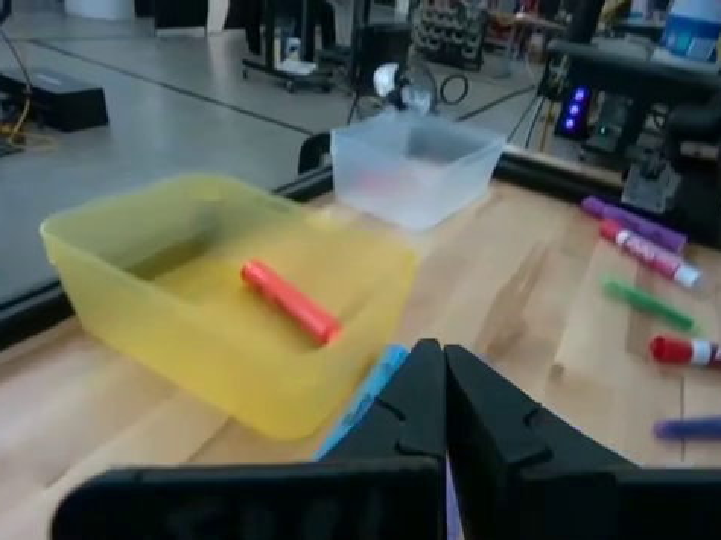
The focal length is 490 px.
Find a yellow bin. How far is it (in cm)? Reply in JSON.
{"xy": [149, 248], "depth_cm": 33.6}
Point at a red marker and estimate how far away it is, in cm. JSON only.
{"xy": [674, 350], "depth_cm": 35.6}
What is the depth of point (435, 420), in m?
0.07
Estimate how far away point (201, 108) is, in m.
3.28
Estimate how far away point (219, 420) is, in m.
0.26
